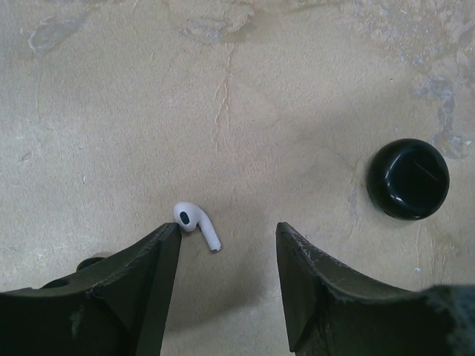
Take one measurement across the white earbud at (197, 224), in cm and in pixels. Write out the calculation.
Physical span ~ 3.3 cm
Endpoints: (177, 204), (220, 247)
Span in pixels = sqrt((220 - 177)**2 + (247 - 204)**2) = 61 px
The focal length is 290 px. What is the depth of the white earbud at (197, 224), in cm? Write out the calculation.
Depth = focal length * physical span / span in pixels = 290 * 3.3 / 61 = 15.7 cm
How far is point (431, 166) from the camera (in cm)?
16.6
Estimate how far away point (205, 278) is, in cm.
15.6
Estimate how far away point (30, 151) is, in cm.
14.1
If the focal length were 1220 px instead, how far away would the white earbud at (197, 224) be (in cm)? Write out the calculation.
Depth = focal length * physical span / span in pixels = 1220 * 3.3 / 61 = 66.0 cm
